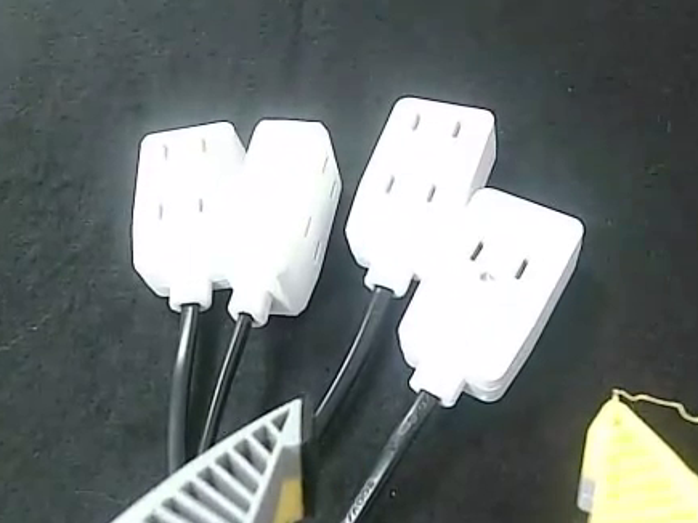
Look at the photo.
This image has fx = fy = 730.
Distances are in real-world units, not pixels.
From the spot at pixel [114, 222] to the spot at pixel [92, 225] it is 0.8 cm.
Seen from the camera, of the spot at pixel [114, 222] and the spot at pixel [633, 400] the further one is the spot at pixel [114, 222].
From where the picture was taken, the spot at pixel [523, 422] is about 18.1 cm away.
The spot at pixel [685, 42] is at a depth of 23.5 cm.
Going straight from the spot at pixel [177, 132] to the spot at pixel [633, 400] covers 14.8 cm.
